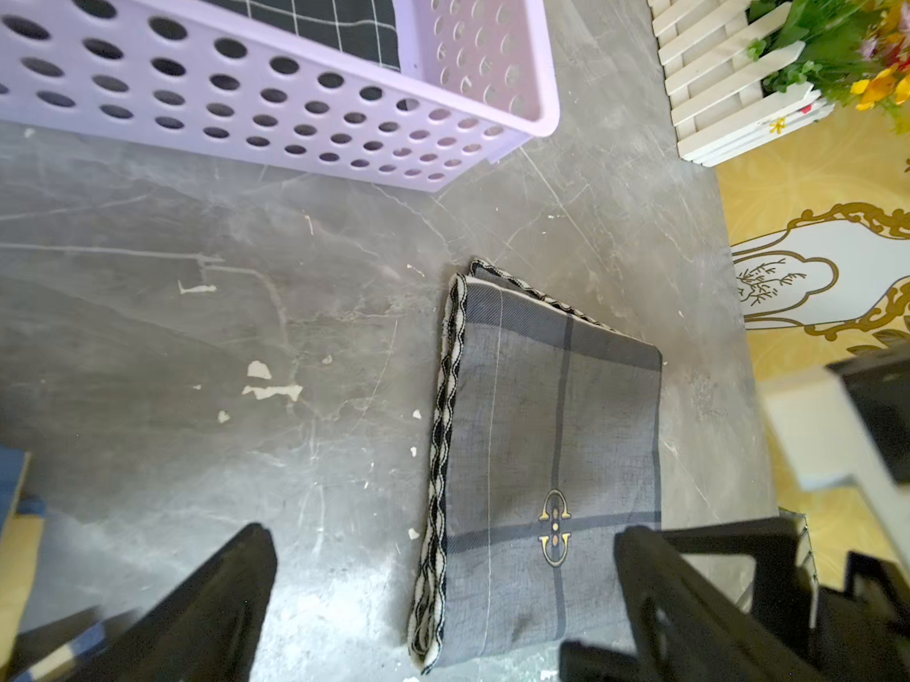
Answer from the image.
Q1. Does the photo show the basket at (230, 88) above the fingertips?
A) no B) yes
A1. B

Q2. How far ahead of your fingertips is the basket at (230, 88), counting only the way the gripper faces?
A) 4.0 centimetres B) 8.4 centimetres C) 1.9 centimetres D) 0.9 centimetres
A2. B

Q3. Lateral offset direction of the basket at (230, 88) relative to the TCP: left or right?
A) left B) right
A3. A

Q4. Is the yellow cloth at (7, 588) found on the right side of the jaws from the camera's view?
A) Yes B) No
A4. B

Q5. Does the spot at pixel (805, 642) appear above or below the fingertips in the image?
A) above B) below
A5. B

